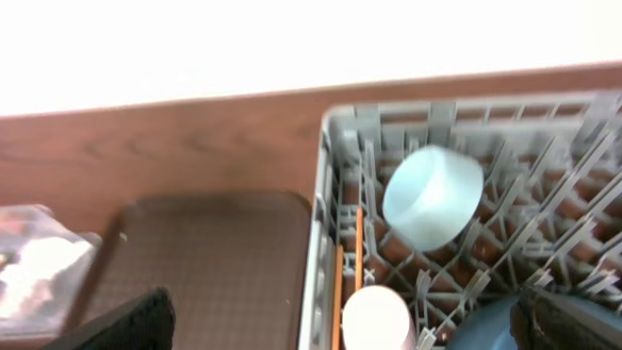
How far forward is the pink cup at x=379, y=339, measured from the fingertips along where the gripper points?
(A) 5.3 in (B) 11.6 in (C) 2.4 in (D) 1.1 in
A
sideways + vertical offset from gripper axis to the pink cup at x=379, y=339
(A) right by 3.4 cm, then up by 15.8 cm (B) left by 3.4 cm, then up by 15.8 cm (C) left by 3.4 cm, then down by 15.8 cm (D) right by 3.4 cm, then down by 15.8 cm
D
